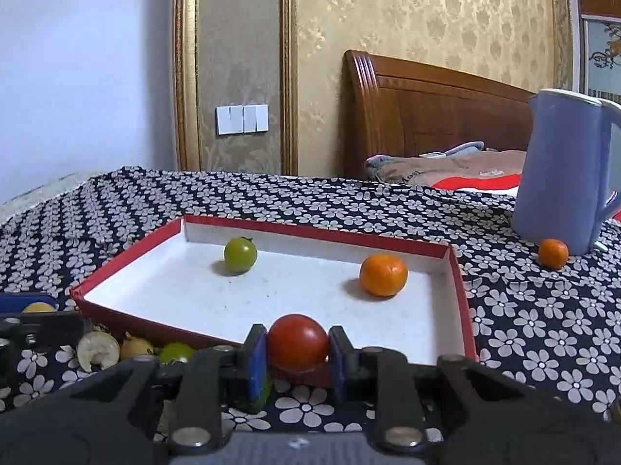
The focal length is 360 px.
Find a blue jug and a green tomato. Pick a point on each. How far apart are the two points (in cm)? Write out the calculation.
Blue jug: at (562, 195), depth ≈ 40.9 cm
Green tomato: at (239, 251), depth ≈ 36.4 cm
Gap across the image ≈ 44.3 cm
Depth gap = 40.9 - 36.4 = 4.5 cm
Straight-line distance = √(gap across the image² + depth gap²) = √(44.3² + 4.5²) = 44.5 cm
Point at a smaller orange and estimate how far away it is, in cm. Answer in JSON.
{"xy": [551, 254], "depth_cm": 37.4}
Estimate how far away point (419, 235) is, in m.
0.47
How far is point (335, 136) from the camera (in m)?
1.35
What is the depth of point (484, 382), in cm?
7.4
